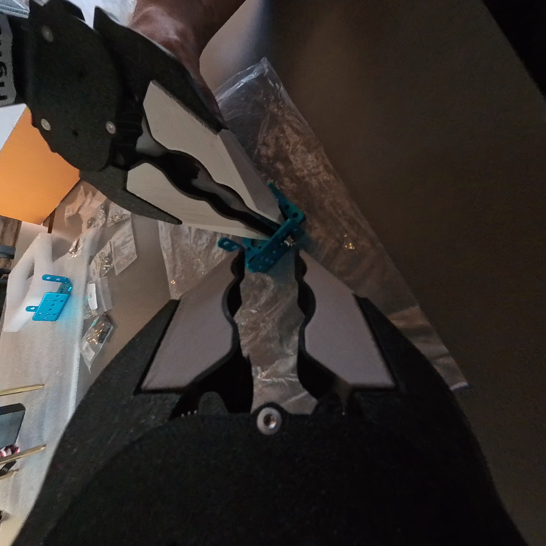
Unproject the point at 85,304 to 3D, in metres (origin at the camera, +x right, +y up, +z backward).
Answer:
(-0.233, -0.040, -0.285)

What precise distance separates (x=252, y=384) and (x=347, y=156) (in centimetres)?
16.9

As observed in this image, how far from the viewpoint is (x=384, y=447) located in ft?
0.16

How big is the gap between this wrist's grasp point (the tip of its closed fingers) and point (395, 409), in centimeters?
11.1

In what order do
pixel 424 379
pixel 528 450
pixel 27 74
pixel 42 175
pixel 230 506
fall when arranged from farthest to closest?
pixel 42 175
pixel 27 74
pixel 528 450
pixel 424 379
pixel 230 506

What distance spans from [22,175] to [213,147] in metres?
0.42

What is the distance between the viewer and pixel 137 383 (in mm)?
63

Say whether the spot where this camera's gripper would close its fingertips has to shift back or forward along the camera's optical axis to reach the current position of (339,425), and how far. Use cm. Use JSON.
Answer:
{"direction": "back", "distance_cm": 10.2}

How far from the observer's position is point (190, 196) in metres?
0.14

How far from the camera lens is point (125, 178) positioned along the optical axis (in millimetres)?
145

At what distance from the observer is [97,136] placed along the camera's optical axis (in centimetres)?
13.1

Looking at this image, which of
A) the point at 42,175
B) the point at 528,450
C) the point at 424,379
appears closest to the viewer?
the point at 424,379

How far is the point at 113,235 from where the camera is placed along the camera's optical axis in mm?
290

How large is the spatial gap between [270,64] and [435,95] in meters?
0.15

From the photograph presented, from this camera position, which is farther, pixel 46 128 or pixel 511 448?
pixel 46 128

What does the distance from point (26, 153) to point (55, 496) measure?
0.47 m

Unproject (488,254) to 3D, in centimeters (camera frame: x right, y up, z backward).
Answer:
(10.4, 0.9, -11.1)

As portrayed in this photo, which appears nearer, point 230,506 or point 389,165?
point 230,506

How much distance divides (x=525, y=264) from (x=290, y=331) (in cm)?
12.1

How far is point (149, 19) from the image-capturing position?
0.16 metres

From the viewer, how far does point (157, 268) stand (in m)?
0.23

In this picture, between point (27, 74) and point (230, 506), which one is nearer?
point (230, 506)

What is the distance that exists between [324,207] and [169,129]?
0.10 meters

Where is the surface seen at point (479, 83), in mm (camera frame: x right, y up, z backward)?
(115, 105, -127)

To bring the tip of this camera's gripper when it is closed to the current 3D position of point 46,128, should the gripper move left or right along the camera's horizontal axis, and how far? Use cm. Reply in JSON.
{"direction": "left", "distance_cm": 13.3}

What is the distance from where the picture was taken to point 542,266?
10.1 centimetres

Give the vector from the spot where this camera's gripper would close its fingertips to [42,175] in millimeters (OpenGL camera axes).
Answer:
(-357, 137, -202)
